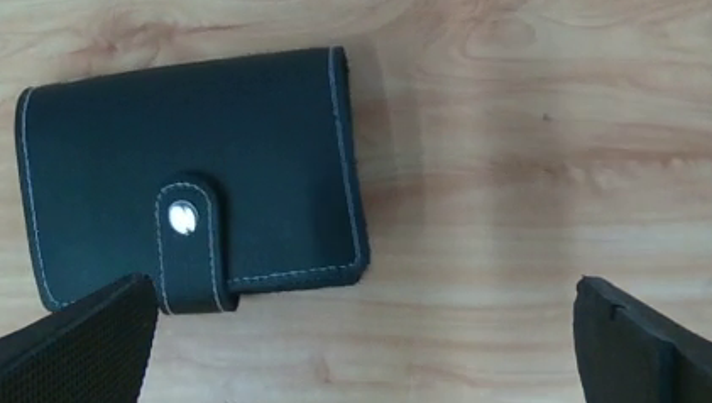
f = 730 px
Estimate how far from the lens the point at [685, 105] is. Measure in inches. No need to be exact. 9 inches
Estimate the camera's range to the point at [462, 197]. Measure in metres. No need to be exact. 0.23 metres
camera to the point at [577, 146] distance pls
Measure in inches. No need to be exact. 9 inches
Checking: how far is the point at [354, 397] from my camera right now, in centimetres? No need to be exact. 24 centimetres
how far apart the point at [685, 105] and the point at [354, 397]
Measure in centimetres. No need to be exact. 14 centimetres
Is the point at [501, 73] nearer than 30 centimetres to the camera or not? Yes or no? yes
